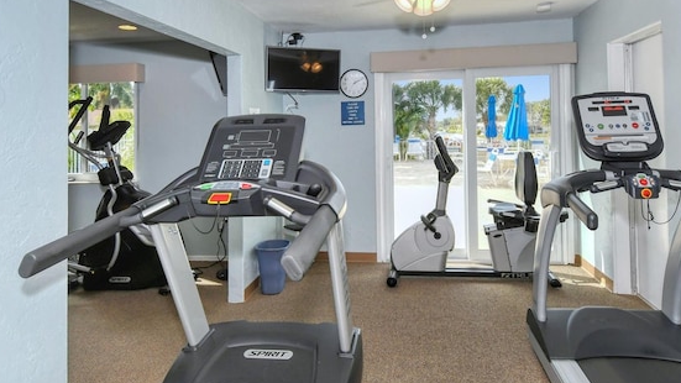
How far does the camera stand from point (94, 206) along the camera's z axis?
15.3ft

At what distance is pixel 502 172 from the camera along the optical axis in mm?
4200

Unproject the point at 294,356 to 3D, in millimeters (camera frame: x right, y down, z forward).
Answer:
(-200, 729, 1871)

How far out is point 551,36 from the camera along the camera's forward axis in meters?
4.00

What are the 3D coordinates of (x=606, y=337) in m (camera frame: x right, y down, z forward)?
(1.35, 0.74, 2.06)

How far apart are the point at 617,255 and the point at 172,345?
3.27 m

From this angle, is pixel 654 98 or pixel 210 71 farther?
pixel 210 71

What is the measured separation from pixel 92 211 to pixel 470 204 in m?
3.99

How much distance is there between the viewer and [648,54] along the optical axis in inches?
114

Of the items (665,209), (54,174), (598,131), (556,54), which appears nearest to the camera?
(54,174)

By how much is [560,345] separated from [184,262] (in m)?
1.87

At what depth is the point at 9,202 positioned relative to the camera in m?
1.53

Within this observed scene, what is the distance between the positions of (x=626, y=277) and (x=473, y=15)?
2558 mm

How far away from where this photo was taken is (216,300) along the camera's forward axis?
340 centimetres

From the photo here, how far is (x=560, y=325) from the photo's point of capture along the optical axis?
220 cm

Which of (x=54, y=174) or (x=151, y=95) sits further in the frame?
(x=151, y=95)

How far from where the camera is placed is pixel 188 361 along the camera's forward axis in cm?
190

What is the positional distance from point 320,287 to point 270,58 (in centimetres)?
210

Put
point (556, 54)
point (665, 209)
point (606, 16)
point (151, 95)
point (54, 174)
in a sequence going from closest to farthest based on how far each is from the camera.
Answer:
1. point (54, 174)
2. point (665, 209)
3. point (606, 16)
4. point (556, 54)
5. point (151, 95)

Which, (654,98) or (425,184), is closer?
(654,98)

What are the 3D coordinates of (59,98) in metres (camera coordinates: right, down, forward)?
(-1.10, -0.37, 1.73)

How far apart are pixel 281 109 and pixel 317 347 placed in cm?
291

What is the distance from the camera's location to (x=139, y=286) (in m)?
3.71
